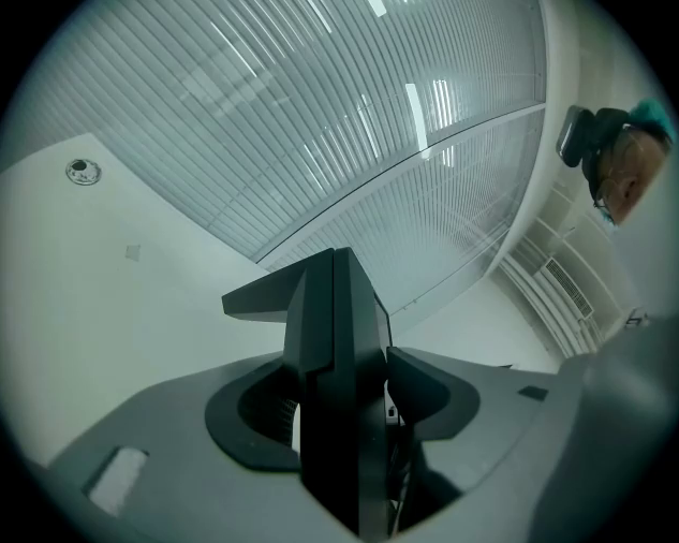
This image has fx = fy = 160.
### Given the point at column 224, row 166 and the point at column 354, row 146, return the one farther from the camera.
the point at column 354, row 146

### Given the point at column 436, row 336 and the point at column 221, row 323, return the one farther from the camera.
the point at column 436, row 336

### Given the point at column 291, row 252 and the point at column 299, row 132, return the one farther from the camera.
the point at column 291, row 252

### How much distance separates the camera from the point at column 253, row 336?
29cm

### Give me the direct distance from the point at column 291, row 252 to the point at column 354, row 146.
35cm

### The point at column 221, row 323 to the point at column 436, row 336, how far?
234cm

